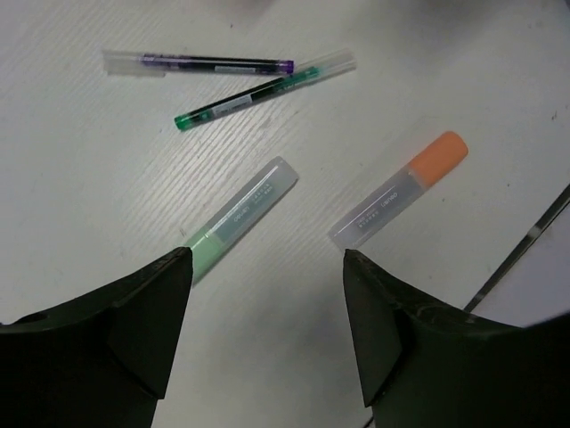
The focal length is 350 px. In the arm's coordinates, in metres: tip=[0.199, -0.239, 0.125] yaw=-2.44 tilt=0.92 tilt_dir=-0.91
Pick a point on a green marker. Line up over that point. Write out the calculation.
Green marker: pixel (210, 242)
Where the gripper would land: (264, 244)
Offset right in the image: about -0.038 m
Offset up in the image: about 0.002 m
Image right, in the arm's axes = (cos(yaw), sin(yaw)) = (cos(-2.44), sin(-2.44)) = (-0.764, -0.645)
Image up, in the arm's axes = (-sin(yaw), cos(yaw)) = (0.645, -0.764)
Move = offset right * image right + offset up * image up = -0.038 * (-0.764, -0.645) + 0.002 * (0.645, -0.764) = (0.030, 0.023) m
Goal = tip + move = (0.199, -0.239) + (0.030, 0.023) = (0.229, -0.216) m
Distance to move = sqrt(0.030^2 + 0.023^2) = 0.038 m
Already lined up (within 0.02 m)? 0.038 >= 0.02, so no
